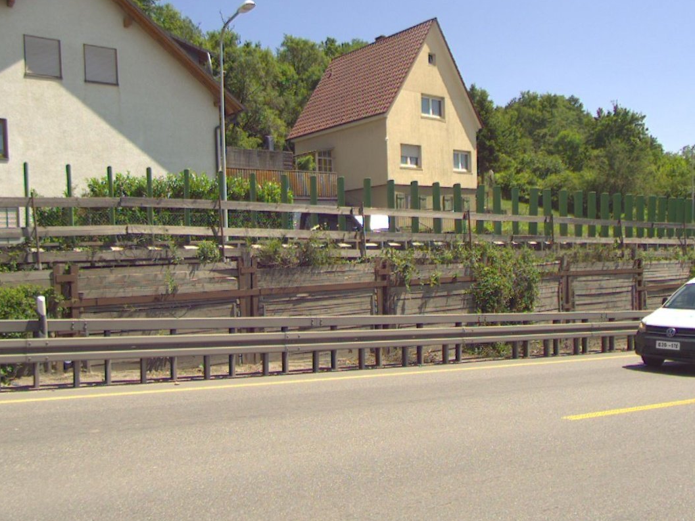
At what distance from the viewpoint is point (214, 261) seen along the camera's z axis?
10.9 metres

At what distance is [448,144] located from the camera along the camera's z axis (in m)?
37.1

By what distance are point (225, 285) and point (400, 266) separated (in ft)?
12.8

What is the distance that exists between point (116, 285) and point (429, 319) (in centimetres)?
667

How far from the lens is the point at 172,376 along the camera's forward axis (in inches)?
366

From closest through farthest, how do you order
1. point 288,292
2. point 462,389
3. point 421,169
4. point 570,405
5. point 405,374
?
point 570,405 → point 462,389 → point 405,374 → point 288,292 → point 421,169

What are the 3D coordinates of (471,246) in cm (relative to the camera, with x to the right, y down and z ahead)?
(269, -30, 1478)

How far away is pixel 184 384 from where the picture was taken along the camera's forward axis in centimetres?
877

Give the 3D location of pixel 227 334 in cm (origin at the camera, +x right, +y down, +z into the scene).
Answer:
(-187, 111, 992)

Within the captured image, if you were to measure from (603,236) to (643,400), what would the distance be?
1000 cm

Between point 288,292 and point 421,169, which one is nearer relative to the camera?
point 288,292

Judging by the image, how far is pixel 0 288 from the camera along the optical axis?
8.77 meters

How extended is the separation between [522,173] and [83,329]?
212 feet

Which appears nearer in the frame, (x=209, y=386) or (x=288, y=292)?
(x=209, y=386)

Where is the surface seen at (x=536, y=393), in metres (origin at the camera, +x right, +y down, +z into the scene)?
(2.45, 1.69, 8.82)

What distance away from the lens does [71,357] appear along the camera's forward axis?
28.1 ft

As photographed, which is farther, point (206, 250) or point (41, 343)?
point (206, 250)

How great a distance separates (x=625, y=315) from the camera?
1837cm

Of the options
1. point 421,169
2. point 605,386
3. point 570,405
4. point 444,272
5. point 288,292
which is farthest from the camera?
point 421,169

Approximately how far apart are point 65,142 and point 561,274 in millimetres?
16263

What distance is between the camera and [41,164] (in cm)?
2095

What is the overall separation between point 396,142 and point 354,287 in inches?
899

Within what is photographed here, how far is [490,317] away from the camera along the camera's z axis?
14479mm
